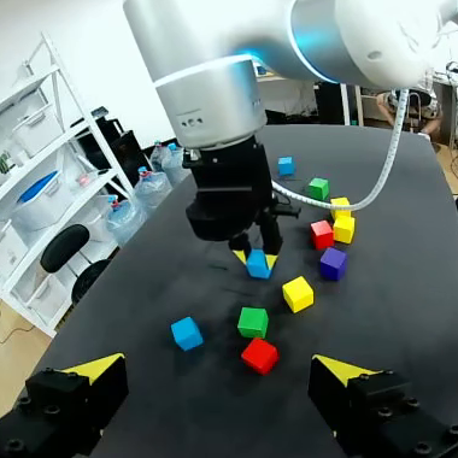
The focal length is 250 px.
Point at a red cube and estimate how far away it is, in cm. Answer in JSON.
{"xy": [259, 356], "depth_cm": 27.1}
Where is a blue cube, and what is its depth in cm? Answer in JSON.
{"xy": [187, 335], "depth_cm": 31.9}
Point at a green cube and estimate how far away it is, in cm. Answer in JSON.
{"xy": [254, 319], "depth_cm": 30.6}
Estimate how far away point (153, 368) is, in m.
0.334
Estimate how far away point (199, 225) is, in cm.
25.8
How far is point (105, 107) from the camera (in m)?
1.747
